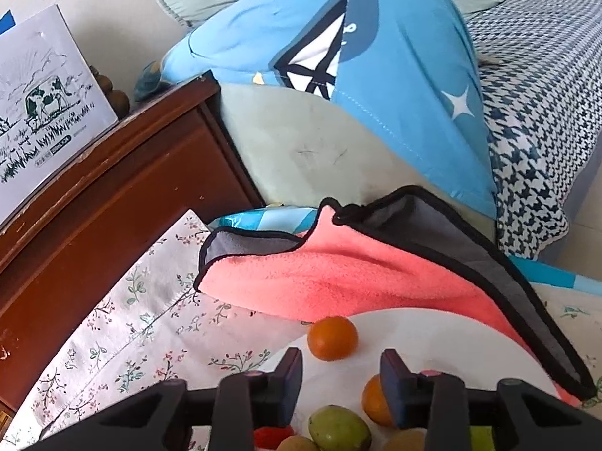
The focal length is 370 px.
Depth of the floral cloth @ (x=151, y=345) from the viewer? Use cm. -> 32.5 cm.
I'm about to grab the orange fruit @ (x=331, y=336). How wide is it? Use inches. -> 1.2 in.
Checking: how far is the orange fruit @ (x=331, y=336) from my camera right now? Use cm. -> 21.6 cm.
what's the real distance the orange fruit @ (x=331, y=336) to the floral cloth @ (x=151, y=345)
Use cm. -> 21.2 cm.
